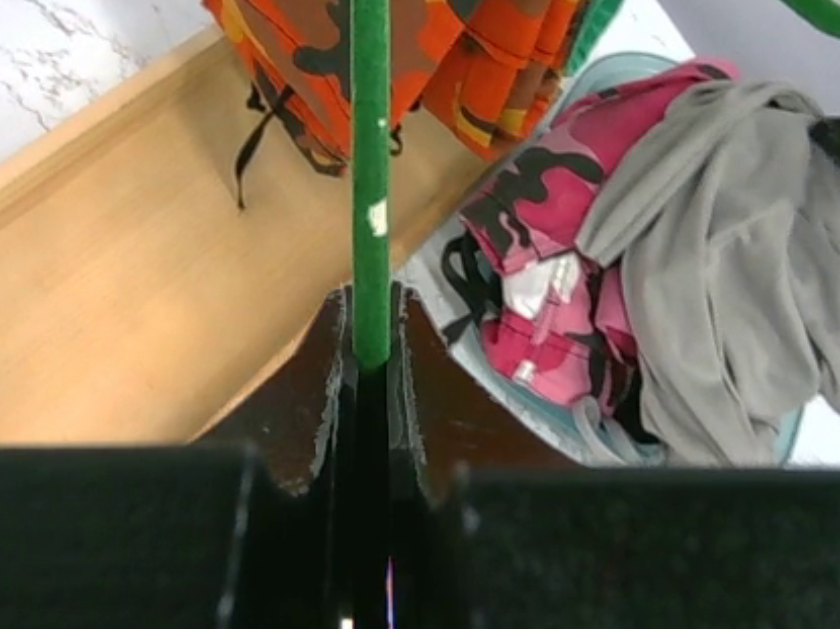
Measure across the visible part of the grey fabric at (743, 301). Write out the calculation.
Real size ≈ 21.1 cm
Opposite edges: (671, 105), (786, 414)
Size in the image = √((786 − 671)² + (414 − 105)²) = 330 px
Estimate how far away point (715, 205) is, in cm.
46.6
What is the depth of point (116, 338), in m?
0.541
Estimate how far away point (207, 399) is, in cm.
53.9
